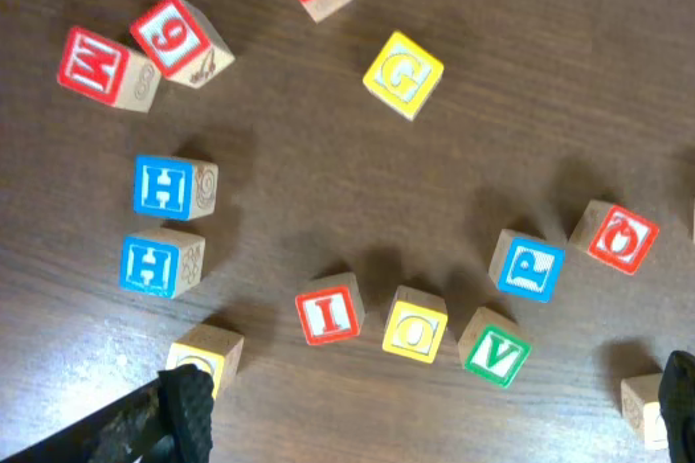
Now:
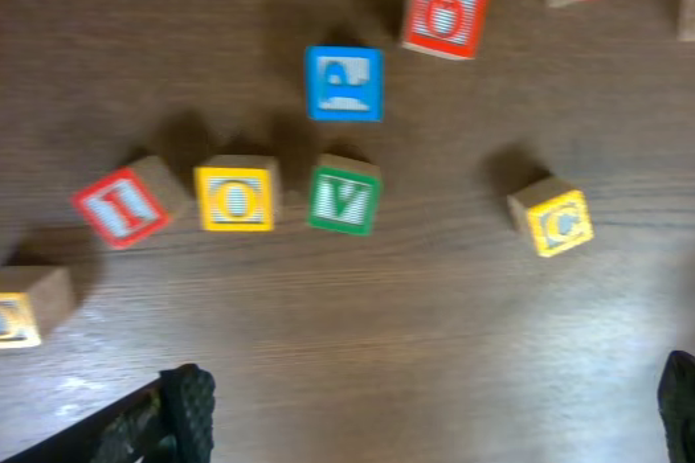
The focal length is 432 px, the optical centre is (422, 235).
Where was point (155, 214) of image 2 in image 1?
[350, 327]
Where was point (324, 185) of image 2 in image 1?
[487, 340]
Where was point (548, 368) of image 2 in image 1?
out of view
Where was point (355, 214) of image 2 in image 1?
[502, 369]
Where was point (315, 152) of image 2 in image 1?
[476, 304]
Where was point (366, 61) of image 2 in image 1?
[552, 258]
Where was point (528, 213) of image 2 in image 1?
[643, 405]
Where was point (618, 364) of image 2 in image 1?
out of view
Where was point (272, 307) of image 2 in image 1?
[391, 418]
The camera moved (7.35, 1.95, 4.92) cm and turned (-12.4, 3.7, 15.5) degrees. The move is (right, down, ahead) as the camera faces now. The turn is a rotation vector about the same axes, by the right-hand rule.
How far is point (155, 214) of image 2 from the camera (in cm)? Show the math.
Match in image 1: (350, 327)
Lens distortion: small
With the camera's turn undone = (350, 327) rotated by (12.4, -3.7, -15.5) degrees = (338, 253)
Parallax in x = 338 - 155 = 183 px
Pixels from centre = 338 - 422 = -84 px
Depth = (focal length * move right - pixels from centre * move ahead) / parallax = (432 * 7.35 - (-84) * 4.92) / 183 = (3175.2 - (-413.28)) / 183 = 3588.48 / 183 = 19.6 cm
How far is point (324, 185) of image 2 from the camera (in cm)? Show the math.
Match in image 1: (487, 340)
Lens distortion: small
With the camera's turn undone = (487, 340) rotated by (12.4, -3.7, -15.5) degrees = (470, 228)
Parallax in x = 470 - 324 = 146 px
Pixels from centre = 470 - 422 = 48 px
Depth = (focal length * move right - pixels from centre * move ahead) / parallax = (432 * 7.35 - 48 * 4.92) / 146 = (3175.2 - 236.16) / 146 = 2939.04 / 146 = 20.1 cm
